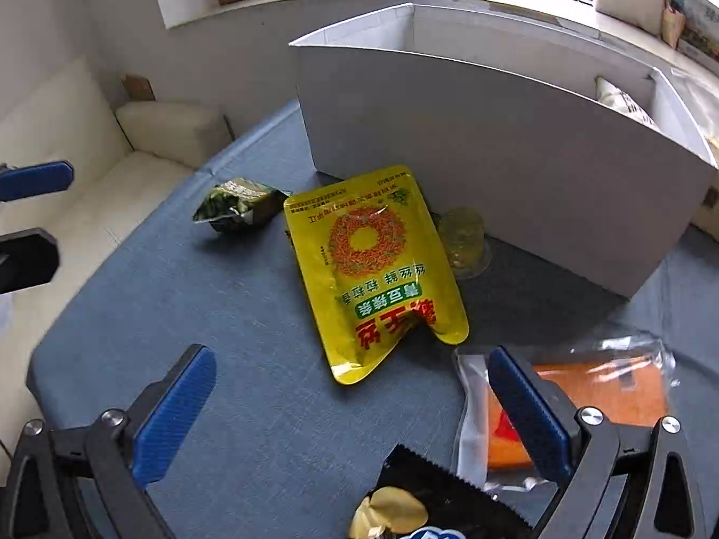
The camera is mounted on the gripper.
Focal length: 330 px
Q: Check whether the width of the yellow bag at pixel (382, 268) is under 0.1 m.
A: yes
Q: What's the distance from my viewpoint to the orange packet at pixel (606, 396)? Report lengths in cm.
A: 12.2 cm
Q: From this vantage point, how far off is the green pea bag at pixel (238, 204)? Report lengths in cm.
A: 22.3 cm
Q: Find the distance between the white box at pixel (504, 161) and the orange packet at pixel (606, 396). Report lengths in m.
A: 0.146 m
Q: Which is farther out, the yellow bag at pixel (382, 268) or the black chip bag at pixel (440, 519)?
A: the yellow bag
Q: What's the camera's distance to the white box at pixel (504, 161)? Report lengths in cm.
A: 17.0 cm
